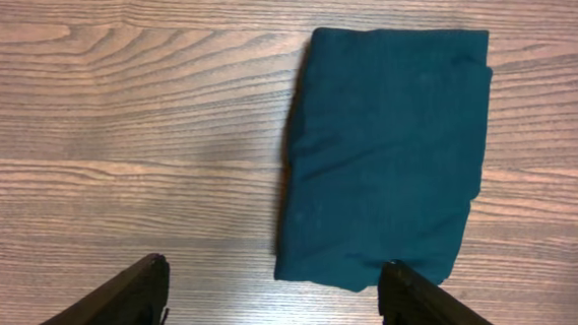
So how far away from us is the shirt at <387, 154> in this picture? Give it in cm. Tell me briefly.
Somewhere near 27.7 centimetres.
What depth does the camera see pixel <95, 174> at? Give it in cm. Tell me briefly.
29.9 centimetres, roughly.
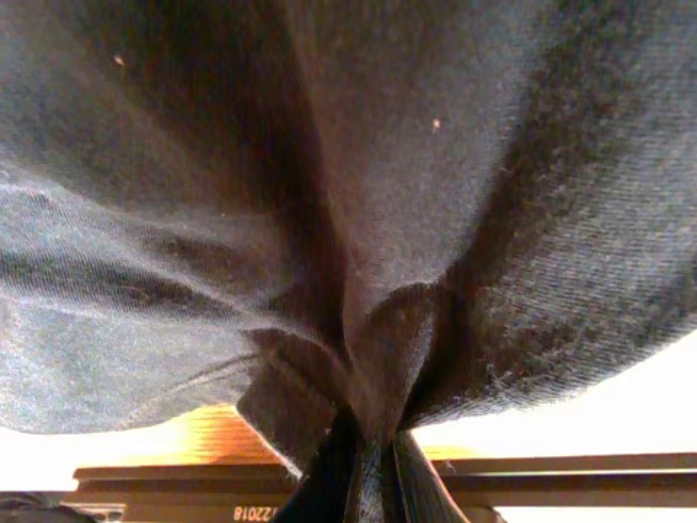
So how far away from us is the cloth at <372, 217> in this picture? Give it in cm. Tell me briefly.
Somewhere near 8.8 centimetres.
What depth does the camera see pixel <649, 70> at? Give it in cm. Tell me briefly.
6.0 centimetres, roughly.
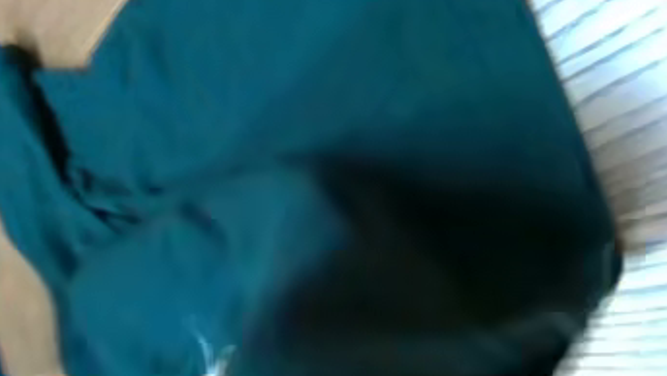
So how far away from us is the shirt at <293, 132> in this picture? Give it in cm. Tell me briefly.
Somewhere near 35.8 centimetres.
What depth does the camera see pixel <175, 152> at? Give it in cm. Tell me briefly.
43.0 centimetres, roughly.
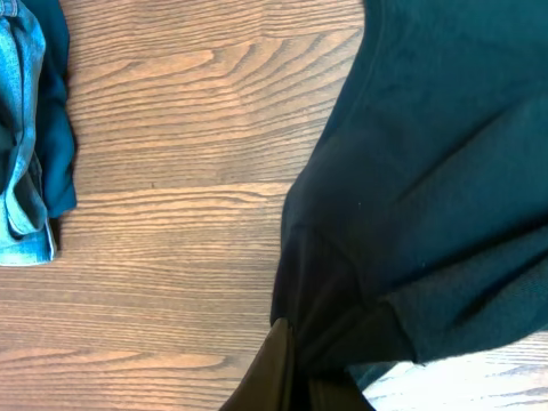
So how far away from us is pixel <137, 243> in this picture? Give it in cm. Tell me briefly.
Somewhere near 37.2 centimetres.
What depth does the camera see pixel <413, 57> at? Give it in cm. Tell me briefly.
28.9 centimetres, roughly.
